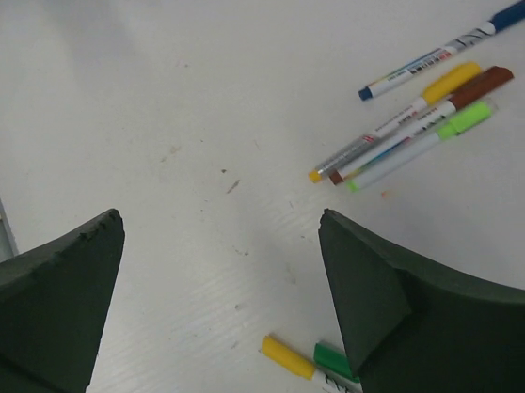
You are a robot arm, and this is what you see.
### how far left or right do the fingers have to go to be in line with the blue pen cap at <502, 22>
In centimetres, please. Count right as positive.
19.8

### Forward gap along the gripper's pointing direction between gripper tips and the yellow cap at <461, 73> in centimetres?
13.9

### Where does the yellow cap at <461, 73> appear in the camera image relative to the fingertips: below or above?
Above.

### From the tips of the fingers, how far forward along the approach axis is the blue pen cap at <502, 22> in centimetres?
16.6

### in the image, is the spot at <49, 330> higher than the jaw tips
No.

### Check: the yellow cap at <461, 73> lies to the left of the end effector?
No.

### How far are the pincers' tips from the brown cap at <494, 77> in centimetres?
22.9

